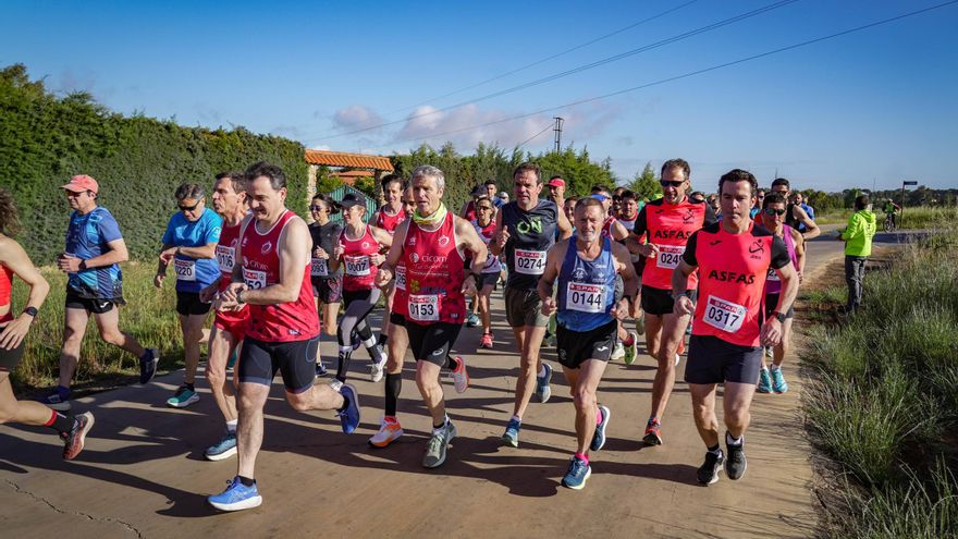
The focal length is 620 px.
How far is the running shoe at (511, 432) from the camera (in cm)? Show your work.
Opposite edges: (514, 417), (510, 446)
True size parallel to the image plane ≈ 23.3 cm
Size in pixels = √((514 − 510)² + (446 − 417)²) = 29 px
Depth = focal length × true size / size in pixels = 620 × 23.3 / 29 = 498.1 cm
